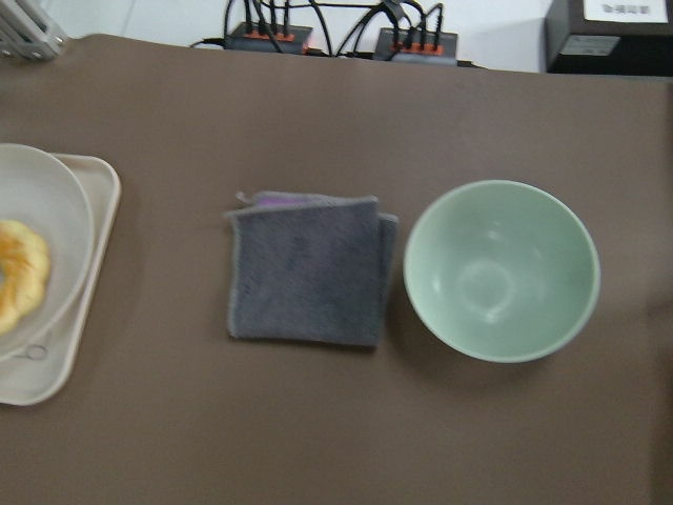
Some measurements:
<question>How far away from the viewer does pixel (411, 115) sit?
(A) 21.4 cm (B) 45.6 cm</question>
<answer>B</answer>
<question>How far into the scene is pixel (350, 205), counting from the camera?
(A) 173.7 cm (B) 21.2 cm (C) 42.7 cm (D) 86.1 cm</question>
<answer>C</answer>
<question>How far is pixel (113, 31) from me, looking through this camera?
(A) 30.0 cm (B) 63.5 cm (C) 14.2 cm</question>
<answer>B</answer>
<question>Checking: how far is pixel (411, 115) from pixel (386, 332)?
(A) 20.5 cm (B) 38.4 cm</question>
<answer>A</answer>
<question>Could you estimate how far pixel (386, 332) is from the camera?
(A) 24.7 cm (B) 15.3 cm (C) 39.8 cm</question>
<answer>C</answer>
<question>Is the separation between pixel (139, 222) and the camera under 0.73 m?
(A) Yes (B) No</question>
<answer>A</answer>
